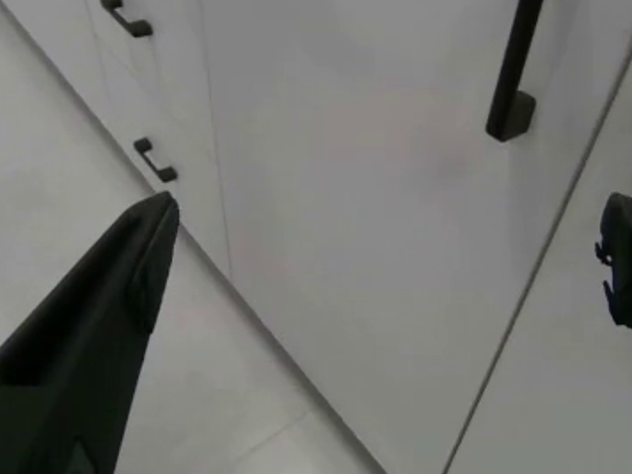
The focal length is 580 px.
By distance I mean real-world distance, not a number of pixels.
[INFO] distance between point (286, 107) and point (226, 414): 45.6 cm
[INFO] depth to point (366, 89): 38.0 cm
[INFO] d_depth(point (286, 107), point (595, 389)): 18.0 cm
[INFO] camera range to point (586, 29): 23.0 cm
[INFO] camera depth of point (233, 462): 73.2 cm
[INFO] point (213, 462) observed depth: 73.4 cm
